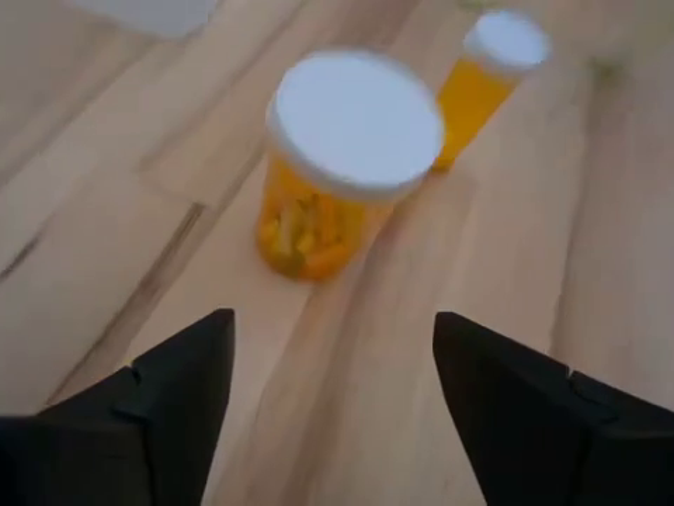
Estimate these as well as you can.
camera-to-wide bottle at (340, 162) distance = 11.6 cm
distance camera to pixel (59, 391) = 13.1 cm
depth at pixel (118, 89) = 18.6 cm
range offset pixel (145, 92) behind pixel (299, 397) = 3.7 cm
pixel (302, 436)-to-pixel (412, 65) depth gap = 9.8 cm
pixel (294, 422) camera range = 14.7 cm
